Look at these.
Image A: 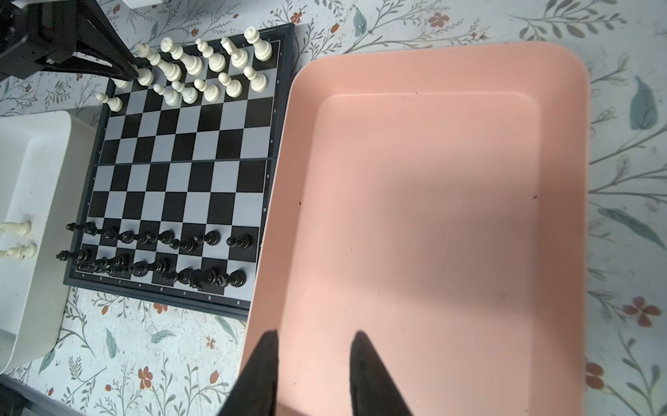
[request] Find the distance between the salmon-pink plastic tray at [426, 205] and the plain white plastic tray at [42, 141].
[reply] Around 52.0 cm.
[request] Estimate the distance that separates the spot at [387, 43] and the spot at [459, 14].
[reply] Roughly 6.1 cm in a straight line.
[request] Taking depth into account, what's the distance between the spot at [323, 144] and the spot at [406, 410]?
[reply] 20.2 cm
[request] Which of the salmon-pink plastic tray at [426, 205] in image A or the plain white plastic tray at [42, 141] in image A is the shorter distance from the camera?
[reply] The salmon-pink plastic tray, by the look of it.
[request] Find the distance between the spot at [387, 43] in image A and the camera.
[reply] The camera is 24.2 cm from the spot at [387, 43] in image A.
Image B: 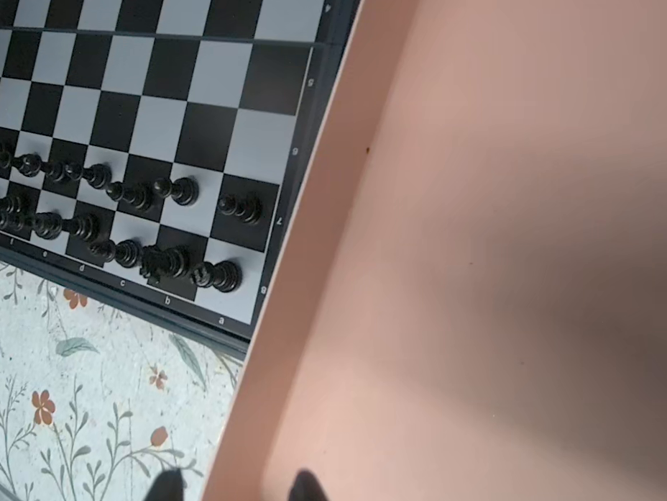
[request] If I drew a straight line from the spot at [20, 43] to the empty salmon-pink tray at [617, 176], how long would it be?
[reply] approx 29.4 cm
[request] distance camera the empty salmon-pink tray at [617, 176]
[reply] 18.4 cm, roughly.
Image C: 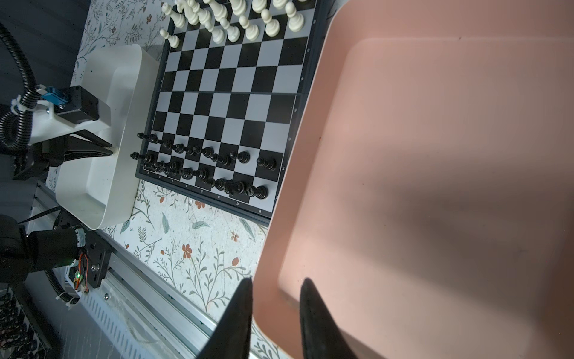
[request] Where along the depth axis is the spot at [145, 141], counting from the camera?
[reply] Approximately 29.7 cm.
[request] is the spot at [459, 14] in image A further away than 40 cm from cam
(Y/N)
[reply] N.
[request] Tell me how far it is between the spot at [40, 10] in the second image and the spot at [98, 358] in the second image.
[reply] I get 18.7 cm.
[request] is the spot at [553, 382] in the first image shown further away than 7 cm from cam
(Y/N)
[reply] Y.
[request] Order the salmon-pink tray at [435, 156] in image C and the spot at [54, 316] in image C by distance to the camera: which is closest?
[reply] The salmon-pink tray at [435, 156] in image C is closer to the camera.
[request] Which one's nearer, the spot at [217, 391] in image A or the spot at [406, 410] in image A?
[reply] I'd say the spot at [406, 410] in image A.
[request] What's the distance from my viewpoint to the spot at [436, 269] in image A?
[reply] The spot at [436, 269] in image A sits about 20.4 cm away.
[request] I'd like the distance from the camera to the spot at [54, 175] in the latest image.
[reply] Somewhere near 48.6 cm.
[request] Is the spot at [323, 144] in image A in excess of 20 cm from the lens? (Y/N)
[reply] Y.
